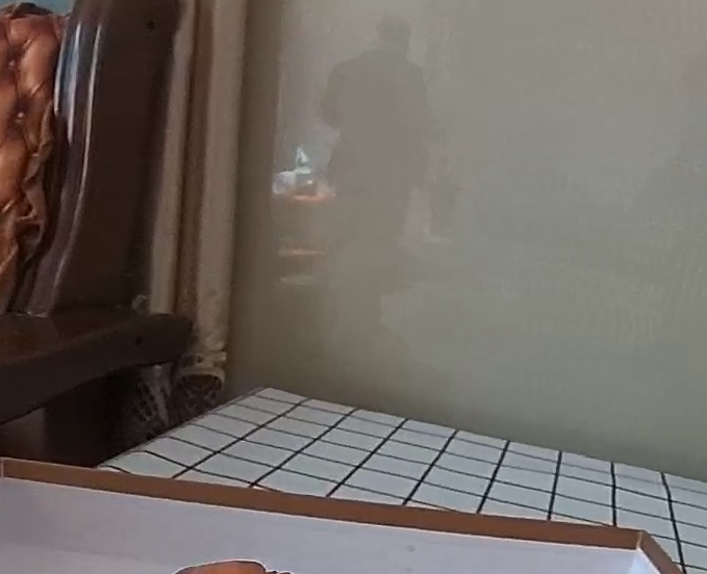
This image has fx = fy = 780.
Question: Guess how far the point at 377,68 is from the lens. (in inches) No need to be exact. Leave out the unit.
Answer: 29

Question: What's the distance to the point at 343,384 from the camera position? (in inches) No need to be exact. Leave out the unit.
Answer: 30

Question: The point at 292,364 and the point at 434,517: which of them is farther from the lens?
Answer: point at 292,364

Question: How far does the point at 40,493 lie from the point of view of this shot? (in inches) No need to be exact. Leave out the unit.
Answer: 14

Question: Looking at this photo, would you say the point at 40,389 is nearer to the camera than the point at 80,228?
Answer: yes

